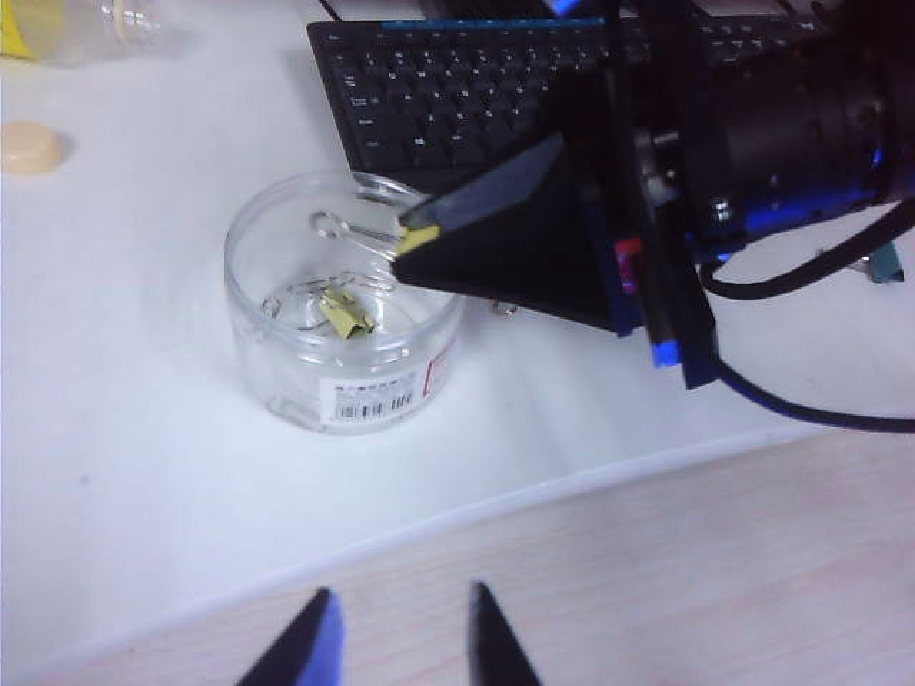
<question>Robot, how far up or down in your own frame do you need to shift to line up with the bottle (cm)? No need to be exact.</question>
<answer>up: 5 centimetres</answer>
<question>With respect to the gripper, is the bottle located on the left or on the right?</question>
<answer>left</answer>
